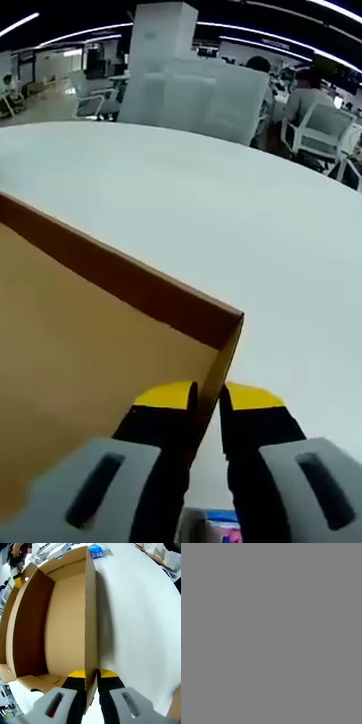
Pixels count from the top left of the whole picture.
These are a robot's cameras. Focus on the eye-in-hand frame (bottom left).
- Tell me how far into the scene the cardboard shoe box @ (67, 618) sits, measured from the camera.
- 179mm
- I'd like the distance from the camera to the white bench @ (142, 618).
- 137mm
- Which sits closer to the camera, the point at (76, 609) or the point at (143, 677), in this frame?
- the point at (143, 677)
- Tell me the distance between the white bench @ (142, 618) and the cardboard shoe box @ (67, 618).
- 167mm
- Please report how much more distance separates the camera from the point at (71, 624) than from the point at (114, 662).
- 33mm
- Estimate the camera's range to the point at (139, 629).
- 136mm
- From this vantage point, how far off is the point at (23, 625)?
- 143mm
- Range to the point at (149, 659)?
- 121mm
